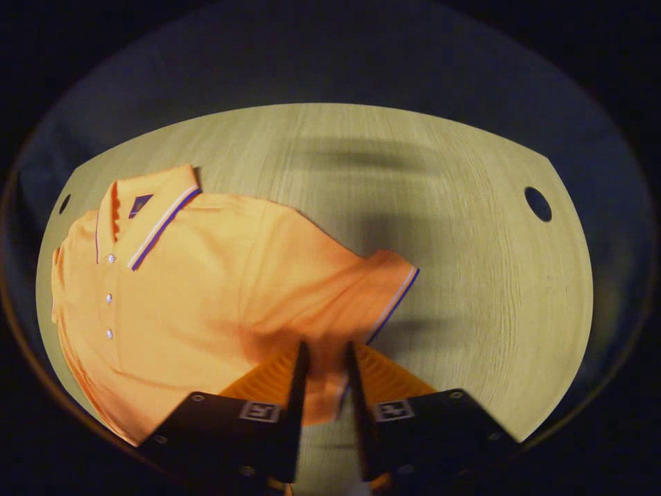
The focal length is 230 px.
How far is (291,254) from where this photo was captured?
0.521 ft

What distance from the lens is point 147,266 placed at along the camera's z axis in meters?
0.147

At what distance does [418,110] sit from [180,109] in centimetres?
34.8

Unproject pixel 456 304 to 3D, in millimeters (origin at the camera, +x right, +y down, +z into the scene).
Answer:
(98, 48, 147)

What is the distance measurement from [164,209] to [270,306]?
0.141 m

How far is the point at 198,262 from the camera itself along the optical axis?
0.497ft

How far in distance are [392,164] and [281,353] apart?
0.200 metres

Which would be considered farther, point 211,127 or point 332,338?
point 211,127

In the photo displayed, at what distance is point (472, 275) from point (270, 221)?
171 millimetres

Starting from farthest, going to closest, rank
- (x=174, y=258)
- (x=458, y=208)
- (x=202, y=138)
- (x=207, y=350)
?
1. (x=202, y=138)
2. (x=458, y=208)
3. (x=174, y=258)
4. (x=207, y=350)

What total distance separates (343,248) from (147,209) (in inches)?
7.56

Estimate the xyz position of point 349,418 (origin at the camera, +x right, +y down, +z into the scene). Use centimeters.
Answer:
(1.6, 13.9, 11.3)

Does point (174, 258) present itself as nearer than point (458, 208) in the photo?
Yes

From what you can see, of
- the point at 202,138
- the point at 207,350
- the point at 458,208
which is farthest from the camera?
the point at 202,138

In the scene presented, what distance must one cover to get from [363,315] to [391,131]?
0.716 feet

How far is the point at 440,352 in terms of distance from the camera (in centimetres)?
13.3

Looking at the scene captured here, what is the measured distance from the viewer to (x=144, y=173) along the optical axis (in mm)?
190

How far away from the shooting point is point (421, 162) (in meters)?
0.196

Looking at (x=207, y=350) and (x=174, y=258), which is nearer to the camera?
(x=207, y=350)

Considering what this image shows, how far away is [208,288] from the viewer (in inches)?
5.71

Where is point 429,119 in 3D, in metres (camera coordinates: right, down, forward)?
(0.136, -0.198, 0.230)

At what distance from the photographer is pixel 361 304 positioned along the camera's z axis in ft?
0.473

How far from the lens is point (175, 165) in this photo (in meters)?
0.191
